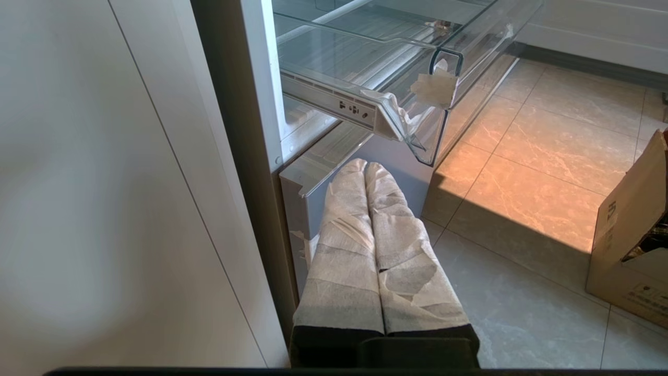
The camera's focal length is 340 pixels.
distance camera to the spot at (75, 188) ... 11.3 in
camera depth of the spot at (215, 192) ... 17.0 in
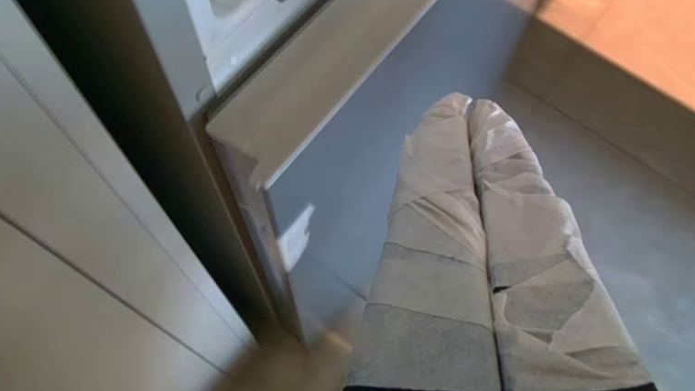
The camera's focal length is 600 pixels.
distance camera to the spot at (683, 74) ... 53.2 in
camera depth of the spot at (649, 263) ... 46.1 in
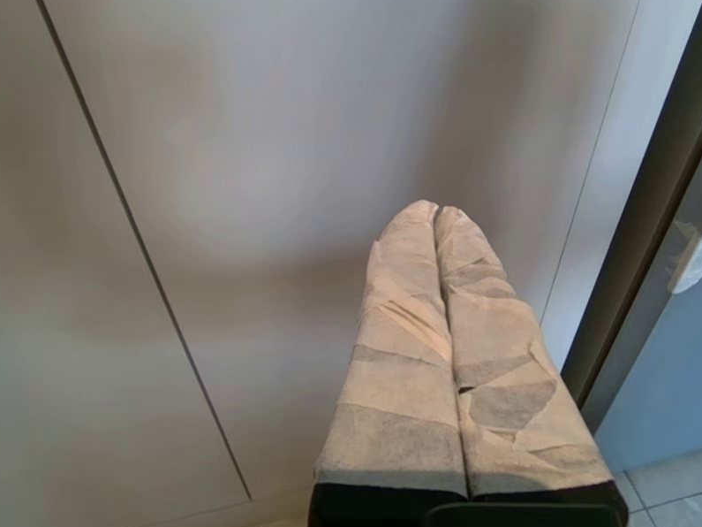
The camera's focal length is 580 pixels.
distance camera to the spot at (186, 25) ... 16.1 in
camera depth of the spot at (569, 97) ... 21.0 in
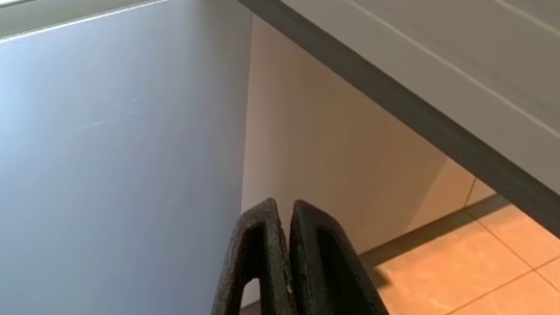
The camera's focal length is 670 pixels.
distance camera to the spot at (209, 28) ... 29.5 in
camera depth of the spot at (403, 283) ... 56.8 in
